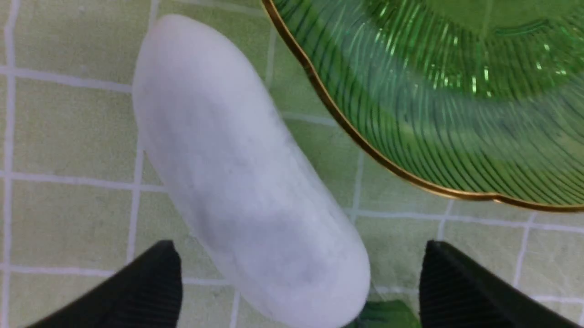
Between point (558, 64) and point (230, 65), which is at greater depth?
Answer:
Point (558, 64).
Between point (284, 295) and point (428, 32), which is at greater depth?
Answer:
Point (428, 32).
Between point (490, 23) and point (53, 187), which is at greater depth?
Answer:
Point (490, 23).
